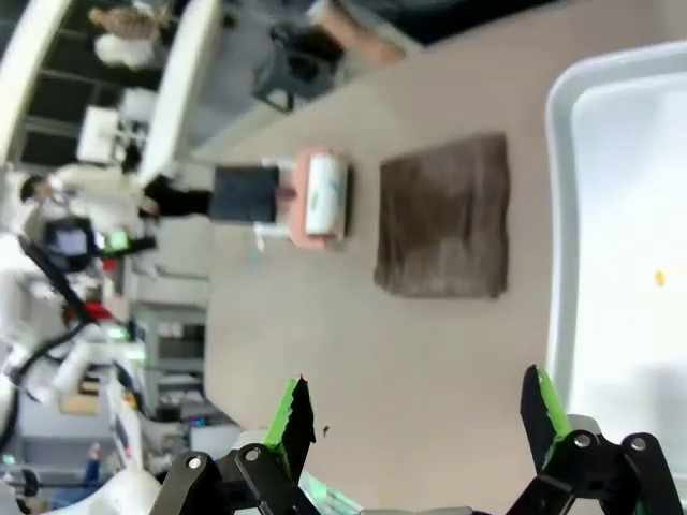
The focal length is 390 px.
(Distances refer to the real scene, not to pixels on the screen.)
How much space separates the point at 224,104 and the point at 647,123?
3.86 metres

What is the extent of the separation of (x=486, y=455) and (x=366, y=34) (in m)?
0.58

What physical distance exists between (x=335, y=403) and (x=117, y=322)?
2196 mm

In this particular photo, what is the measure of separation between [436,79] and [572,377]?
347 millimetres

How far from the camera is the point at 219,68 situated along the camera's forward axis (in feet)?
11.15

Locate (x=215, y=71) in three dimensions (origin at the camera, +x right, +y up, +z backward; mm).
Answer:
(-1215, 1954, -3410)

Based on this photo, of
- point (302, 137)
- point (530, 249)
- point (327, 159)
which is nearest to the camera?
point (530, 249)

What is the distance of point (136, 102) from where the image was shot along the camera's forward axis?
3.91 meters

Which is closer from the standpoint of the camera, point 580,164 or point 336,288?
point 580,164

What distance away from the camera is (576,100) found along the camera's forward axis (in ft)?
0.92

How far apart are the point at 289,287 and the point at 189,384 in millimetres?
1766

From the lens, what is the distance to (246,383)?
68.2cm

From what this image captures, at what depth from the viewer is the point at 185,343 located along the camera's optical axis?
2.07m

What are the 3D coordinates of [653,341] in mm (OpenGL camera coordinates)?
(234, -54, -221)

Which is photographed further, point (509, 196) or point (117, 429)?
point (117, 429)

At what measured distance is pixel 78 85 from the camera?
442.6cm

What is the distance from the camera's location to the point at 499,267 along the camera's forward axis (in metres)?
0.33

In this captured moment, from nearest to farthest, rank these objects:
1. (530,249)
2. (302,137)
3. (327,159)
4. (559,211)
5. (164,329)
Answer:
(559,211), (530,249), (327,159), (302,137), (164,329)

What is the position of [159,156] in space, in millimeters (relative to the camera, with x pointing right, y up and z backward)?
(-772, 488, -1526)

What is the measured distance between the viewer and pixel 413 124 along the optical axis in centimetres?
43.3

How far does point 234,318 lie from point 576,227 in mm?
626

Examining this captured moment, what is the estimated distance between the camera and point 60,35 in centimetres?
394.1

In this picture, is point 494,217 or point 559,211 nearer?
point 559,211
